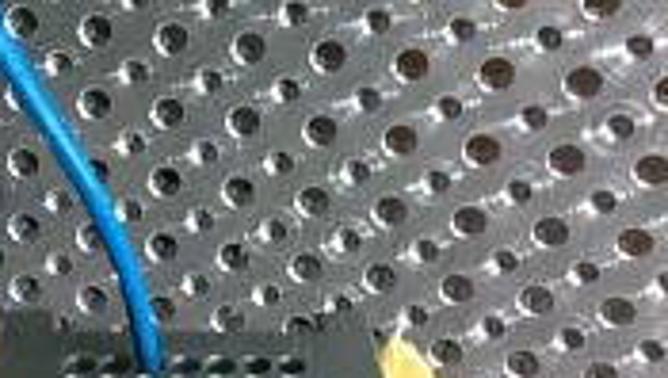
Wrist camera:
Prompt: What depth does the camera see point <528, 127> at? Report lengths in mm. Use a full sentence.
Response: The estimated depth of point <528, 127> from the camera is 294 mm.

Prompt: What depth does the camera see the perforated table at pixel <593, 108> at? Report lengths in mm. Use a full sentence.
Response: The camera is separated from the perforated table at pixel <593, 108> by 289 mm.

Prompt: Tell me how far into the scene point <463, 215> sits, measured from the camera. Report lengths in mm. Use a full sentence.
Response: Seen from the camera, point <463, 215> lies at a depth of 307 mm.

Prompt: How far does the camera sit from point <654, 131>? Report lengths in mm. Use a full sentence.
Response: Point <654, 131> is at a depth of 291 mm.

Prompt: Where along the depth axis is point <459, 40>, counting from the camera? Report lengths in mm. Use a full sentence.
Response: The depth at point <459, 40> is 286 mm.

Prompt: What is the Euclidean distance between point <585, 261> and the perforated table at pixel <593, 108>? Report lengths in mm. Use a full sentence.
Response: From point <585, 261> to the perforated table at pixel <593, 108> it is 41 mm.

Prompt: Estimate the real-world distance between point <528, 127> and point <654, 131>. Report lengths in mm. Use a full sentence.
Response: The straight-line distance between point <528, 127> and point <654, 131> is 29 mm.

